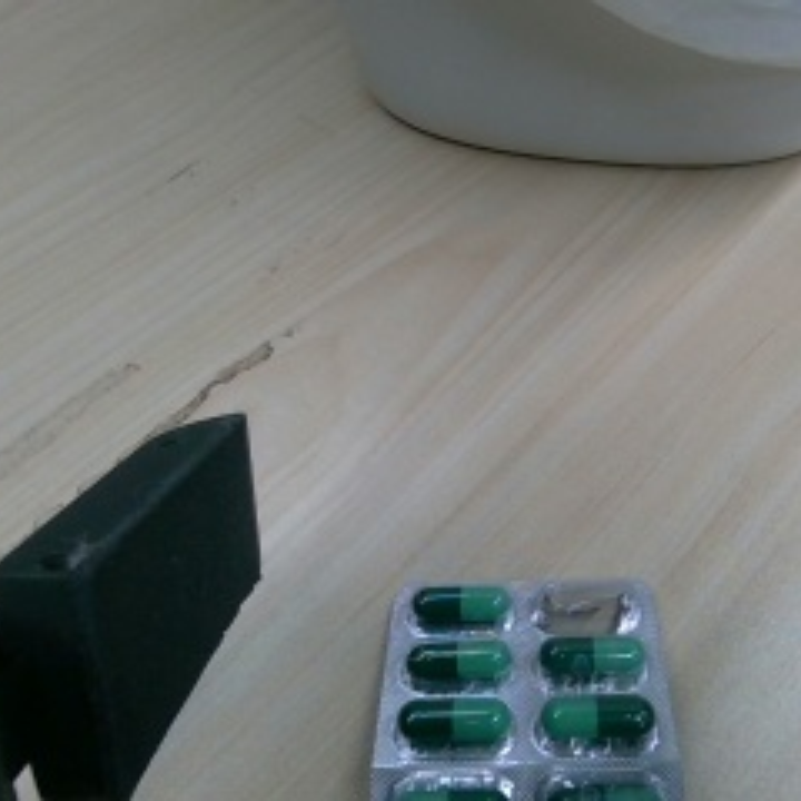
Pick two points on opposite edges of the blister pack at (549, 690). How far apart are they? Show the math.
Actual size ≈ 5.7 cm
Endpoints: (382, 690), (669, 690)
Apparent size = 669 - 382 = 287 px
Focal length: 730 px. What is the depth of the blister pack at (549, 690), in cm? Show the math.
Depth = focal length · actual size / apparent size = 730 · 5.7 / 287 = 14.5 cm
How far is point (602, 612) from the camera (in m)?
0.156
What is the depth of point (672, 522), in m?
0.170
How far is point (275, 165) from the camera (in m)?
0.239
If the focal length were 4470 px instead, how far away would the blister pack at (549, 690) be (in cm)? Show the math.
Depth = focal length · actual size / apparent size = 4470 · 5.7 / 287 = 88.8 cm
